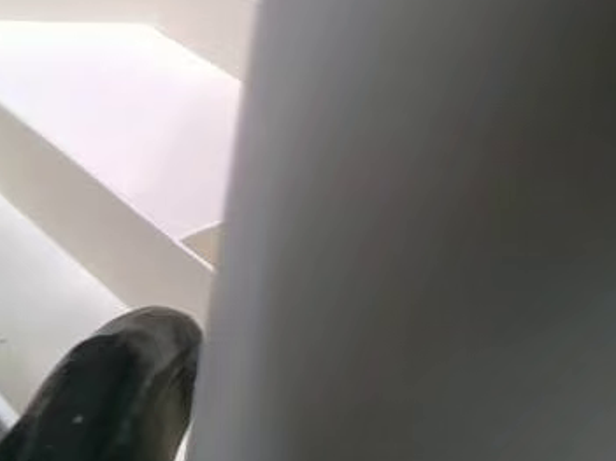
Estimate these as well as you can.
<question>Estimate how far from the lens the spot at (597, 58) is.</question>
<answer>Around 0.078 meters.</answer>
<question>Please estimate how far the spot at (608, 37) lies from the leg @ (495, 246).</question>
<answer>Around 0.025 meters.</answer>
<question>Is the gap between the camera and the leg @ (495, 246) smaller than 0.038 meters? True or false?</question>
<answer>False.</answer>
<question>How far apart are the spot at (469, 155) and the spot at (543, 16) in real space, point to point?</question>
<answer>Around 0.016 meters.</answer>
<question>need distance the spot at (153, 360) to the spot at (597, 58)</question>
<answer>Around 0.058 meters.</answer>
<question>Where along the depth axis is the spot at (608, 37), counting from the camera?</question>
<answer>Around 0.078 meters.</answer>
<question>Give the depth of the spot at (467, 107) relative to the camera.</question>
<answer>Around 0.071 meters.</answer>
